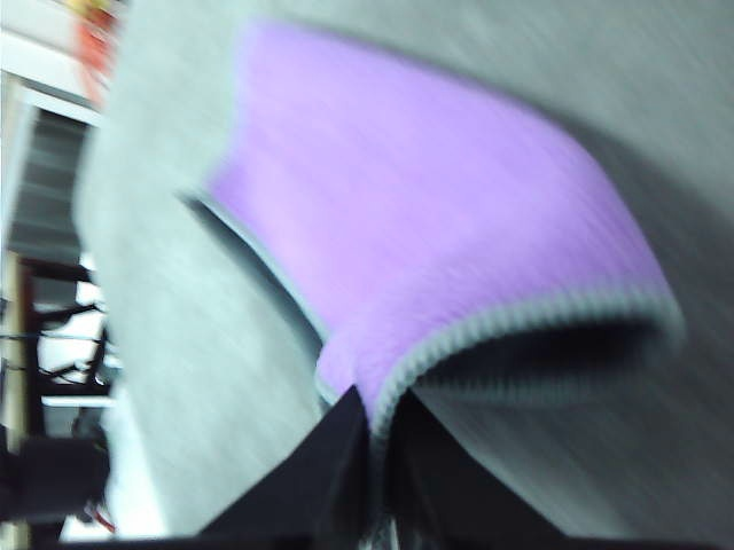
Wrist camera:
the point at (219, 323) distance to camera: 29 centimetres.
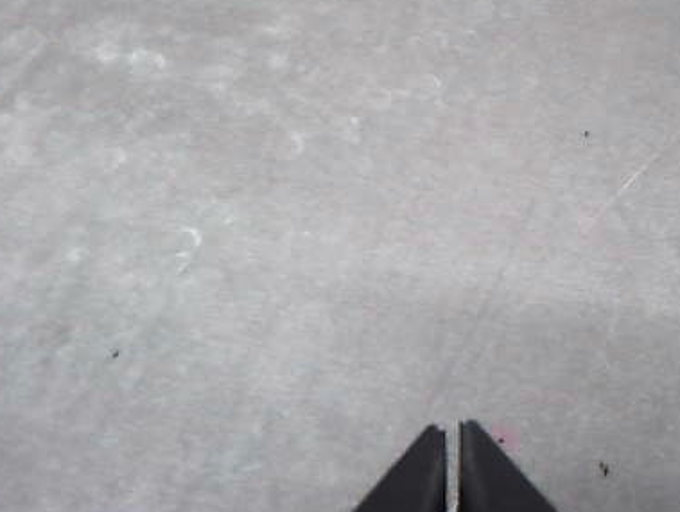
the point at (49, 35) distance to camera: 45 centimetres.
